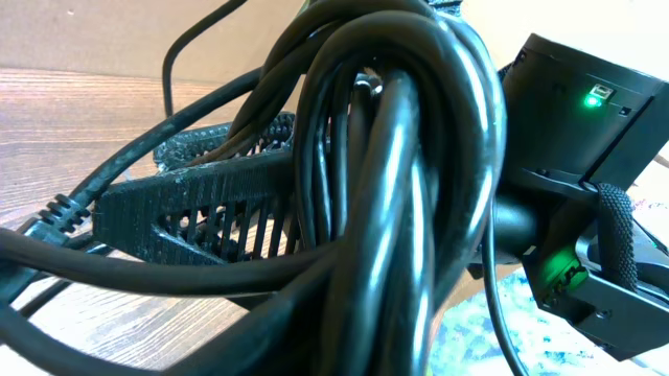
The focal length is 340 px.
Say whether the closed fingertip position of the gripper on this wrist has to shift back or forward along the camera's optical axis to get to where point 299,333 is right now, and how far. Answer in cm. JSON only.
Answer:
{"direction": "back", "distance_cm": 3.7}

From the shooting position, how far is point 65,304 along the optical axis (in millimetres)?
365

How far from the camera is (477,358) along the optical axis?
0.883m

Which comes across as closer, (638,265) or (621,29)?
(638,265)

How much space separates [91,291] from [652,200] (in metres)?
0.931

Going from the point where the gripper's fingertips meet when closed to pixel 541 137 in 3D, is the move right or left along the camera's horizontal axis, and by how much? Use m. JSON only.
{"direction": "right", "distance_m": 0.098}

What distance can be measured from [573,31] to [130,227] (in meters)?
0.815

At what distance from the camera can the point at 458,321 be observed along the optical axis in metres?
0.893

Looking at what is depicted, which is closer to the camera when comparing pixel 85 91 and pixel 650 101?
pixel 650 101

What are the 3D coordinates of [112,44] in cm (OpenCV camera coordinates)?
(-39.1, -25.2, 58.9)

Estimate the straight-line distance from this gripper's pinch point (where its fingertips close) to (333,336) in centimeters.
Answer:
4.1

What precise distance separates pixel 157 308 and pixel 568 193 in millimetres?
447

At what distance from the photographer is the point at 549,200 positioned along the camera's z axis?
7.37 inches

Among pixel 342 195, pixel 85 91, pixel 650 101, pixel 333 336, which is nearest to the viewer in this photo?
pixel 333 336

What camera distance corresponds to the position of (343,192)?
9.0 cm

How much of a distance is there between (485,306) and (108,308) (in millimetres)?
815

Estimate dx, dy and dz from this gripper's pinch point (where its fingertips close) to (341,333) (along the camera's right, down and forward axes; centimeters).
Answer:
(0.2, -1.0, -4.0)

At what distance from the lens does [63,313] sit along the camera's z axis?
35.9 centimetres

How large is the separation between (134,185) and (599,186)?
20.0 centimetres

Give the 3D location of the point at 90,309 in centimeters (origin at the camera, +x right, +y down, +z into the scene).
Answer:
(-27.4, 13.6, 37.6)

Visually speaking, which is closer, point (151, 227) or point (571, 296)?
point (151, 227)

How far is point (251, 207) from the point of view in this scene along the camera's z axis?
0.099 meters

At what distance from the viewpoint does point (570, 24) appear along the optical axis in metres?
0.645

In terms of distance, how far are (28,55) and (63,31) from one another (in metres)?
0.062

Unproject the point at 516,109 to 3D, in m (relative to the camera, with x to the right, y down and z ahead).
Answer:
(0.086, -0.038, 0.161)

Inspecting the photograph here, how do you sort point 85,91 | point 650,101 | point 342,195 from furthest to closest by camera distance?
point 85,91 → point 650,101 → point 342,195

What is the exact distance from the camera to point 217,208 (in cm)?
10.0
